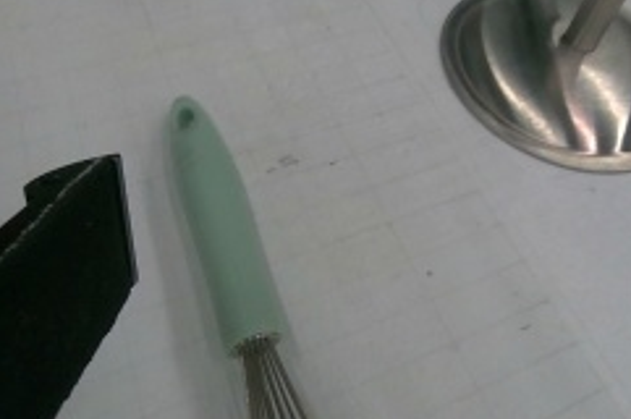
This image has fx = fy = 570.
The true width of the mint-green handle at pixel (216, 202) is 25 mm.
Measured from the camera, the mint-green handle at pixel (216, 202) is 229 mm away.
